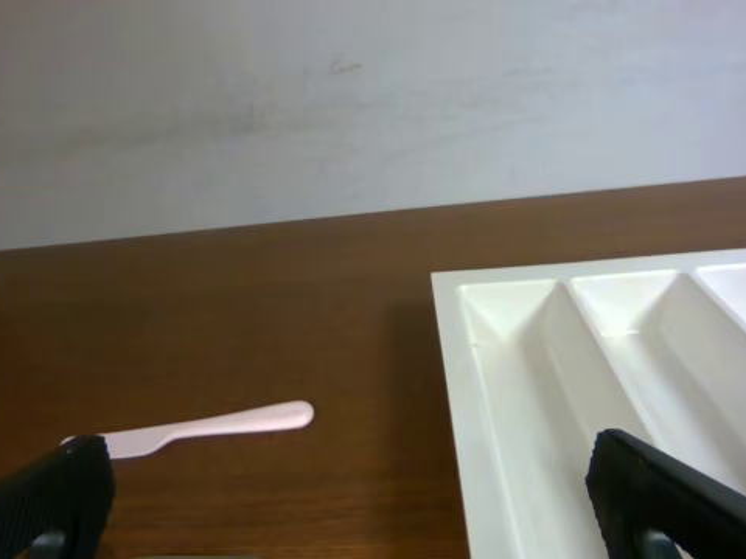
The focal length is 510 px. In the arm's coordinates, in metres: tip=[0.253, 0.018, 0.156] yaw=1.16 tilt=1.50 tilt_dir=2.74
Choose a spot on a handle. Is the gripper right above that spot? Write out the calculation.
Handle: pixel (285, 416)
Spot straight below the gripper: below the image
Offset right in the image ≈ -0.064 m
Offset up in the image ≈ 0.177 m
Image right, in the arm's axes = (cos(yaw), sin(yaw)) = (cos(1.16), sin(1.16)) = (0.399, 0.917)
Image up, in the arm's axes = (-sin(yaw), cos(yaw)) = (-0.917, 0.399)
Move = offset right · image right + offset up · image up = -0.064 · (0.399, 0.917) + 0.177 · (-0.917, 0.399) = (-0.188, 0.012) m
New position = tip + move = (0.253, 0.018) + (-0.188, 0.012) = (0.065, 0.030) m
Length of the move = √((-0.188)² + 0.012²) = 0.188 m
Lined up (within 0.02 m)? 0.188 ≥ 0.02, so no
